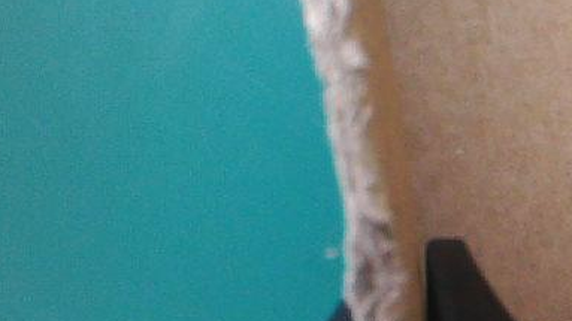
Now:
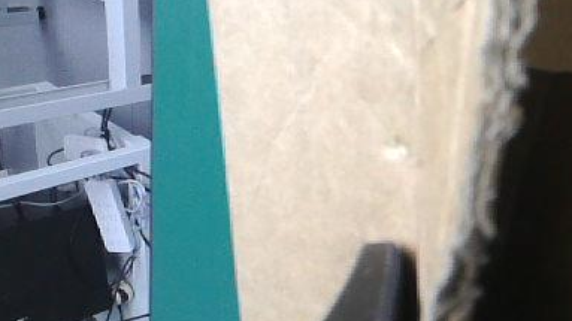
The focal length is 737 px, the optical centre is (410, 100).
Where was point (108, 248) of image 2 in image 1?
out of view
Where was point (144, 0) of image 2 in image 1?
out of view
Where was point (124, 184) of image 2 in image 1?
out of view
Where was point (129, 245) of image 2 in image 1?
out of view
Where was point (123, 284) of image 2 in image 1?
out of view
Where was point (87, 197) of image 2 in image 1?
out of view
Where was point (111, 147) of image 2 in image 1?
out of view
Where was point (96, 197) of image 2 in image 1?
out of view
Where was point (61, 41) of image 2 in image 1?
out of view
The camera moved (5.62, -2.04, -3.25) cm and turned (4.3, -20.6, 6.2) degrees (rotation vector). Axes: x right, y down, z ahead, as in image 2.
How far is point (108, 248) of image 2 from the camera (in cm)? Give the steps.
In image 1: out of view, so can't triangulate
Estimated depth ≈ 265.2 cm
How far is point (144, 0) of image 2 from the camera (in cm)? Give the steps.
In image 1: out of view, so can't triangulate
Estimated depth ≈ 249.4 cm
